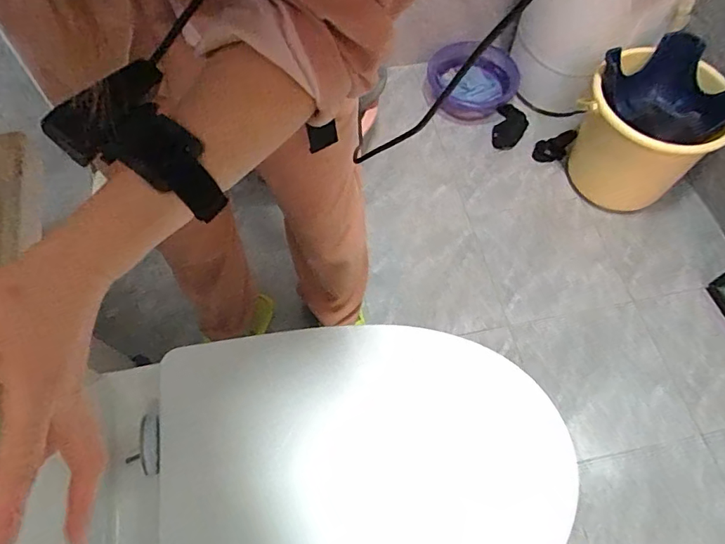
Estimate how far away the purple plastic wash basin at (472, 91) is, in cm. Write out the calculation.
Edges: (426, 81), (520, 81)
Physical span ~ 25.7 cm
Apparent span = 520 - 426 = 94 px
Focal length ~ 500 px
Depth = focal length * physical span / apparent span = 500 * 25.7 / 94 = 136.7 cm
